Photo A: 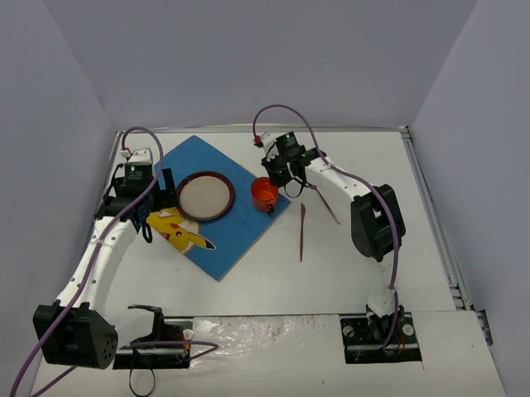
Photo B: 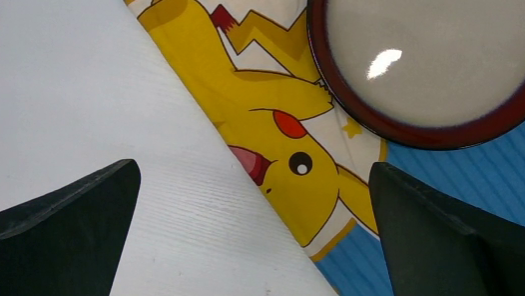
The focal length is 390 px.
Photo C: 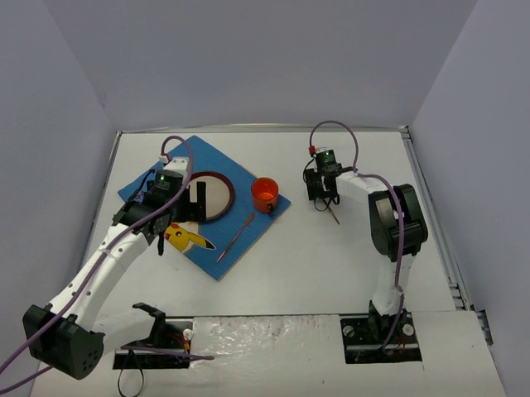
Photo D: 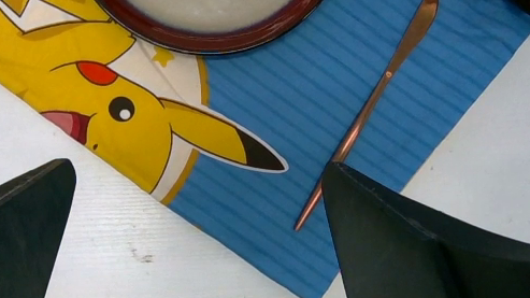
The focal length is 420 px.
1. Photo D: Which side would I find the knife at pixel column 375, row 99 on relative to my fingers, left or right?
right
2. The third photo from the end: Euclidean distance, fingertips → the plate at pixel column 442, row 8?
0.24m
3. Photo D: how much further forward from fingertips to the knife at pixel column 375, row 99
0.13m
